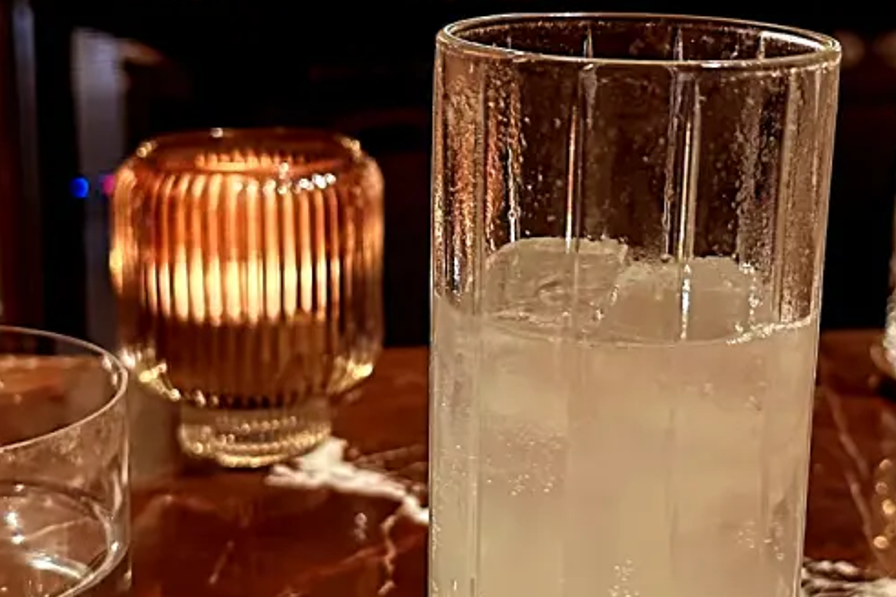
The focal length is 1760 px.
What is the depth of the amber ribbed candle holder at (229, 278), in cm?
86.6
